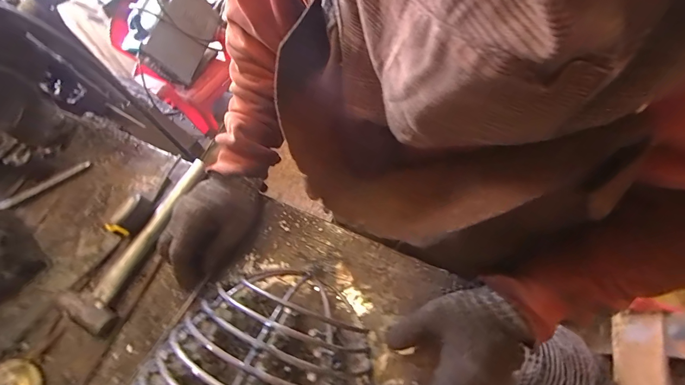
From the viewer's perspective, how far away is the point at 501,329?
0.307m

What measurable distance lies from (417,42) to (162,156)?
1.589ft

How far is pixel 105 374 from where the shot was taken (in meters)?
0.359

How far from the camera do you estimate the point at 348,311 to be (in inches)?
14.62

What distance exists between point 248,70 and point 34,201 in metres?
0.368

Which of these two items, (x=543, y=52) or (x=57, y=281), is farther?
(x=57, y=281)

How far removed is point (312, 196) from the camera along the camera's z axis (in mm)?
219

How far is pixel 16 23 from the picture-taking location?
45.4cm

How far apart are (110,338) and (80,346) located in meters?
0.040

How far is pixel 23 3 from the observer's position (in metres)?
0.468

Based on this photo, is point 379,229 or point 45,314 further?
point 45,314

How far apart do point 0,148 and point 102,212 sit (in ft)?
0.773

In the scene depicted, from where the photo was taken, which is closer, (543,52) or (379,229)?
(543,52)

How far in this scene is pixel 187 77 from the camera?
54.03 inches

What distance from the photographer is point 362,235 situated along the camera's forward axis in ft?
1.346

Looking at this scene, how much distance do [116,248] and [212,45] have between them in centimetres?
129.1

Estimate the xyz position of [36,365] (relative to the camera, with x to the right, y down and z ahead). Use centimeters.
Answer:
(-35.1, 19.9, 35.2)

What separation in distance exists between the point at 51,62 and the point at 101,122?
0.193 metres

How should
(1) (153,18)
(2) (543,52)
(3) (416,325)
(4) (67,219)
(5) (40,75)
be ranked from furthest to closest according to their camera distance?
(1) (153,18) > (5) (40,75) > (4) (67,219) > (3) (416,325) > (2) (543,52)

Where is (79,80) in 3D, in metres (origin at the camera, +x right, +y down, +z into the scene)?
(-0.538, -0.229, 0.628)

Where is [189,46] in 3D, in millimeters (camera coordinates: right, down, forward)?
(-667, -639, 1341)

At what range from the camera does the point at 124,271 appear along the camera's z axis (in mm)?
392

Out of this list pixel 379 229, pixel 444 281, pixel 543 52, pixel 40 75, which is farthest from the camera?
pixel 40 75
